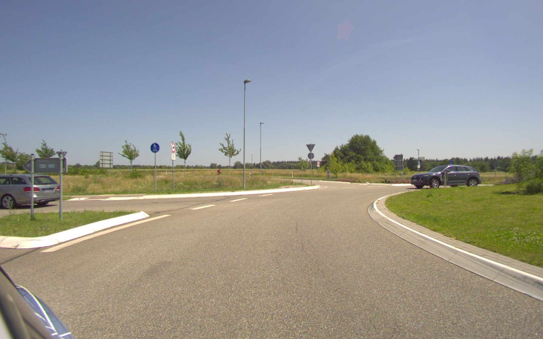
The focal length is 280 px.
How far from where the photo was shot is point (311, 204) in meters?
12.2

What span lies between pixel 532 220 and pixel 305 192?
42.3 feet

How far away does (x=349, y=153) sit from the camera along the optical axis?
241ft

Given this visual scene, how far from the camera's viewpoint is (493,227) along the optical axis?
18.6ft

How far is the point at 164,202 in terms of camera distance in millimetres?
13683

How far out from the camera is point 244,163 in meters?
22.4

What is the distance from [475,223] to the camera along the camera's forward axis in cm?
610

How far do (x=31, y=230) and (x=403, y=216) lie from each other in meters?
8.80

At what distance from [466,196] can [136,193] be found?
1903 cm

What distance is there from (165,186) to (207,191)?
6758 mm

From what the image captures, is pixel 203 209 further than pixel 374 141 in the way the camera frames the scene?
No

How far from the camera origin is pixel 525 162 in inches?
384

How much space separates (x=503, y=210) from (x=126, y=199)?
55.2ft

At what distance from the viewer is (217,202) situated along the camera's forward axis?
43.1 feet

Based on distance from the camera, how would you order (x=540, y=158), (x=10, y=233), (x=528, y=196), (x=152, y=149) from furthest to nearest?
(x=152, y=149) > (x=540, y=158) > (x=528, y=196) > (x=10, y=233)

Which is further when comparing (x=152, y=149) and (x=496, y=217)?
(x=152, y=149)

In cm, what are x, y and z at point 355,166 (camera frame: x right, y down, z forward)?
(2085, -74, 7097)

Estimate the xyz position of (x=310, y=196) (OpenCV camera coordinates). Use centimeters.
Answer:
(215, 144, 1592)

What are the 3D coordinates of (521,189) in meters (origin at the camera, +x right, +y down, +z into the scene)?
(8.39, 0.67, 9.66)

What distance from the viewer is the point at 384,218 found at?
7.46 metres

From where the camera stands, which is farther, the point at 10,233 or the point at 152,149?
the point at 152,149

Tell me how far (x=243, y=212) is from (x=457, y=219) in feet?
19.7

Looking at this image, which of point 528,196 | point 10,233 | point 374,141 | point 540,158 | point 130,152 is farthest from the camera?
point 374,141
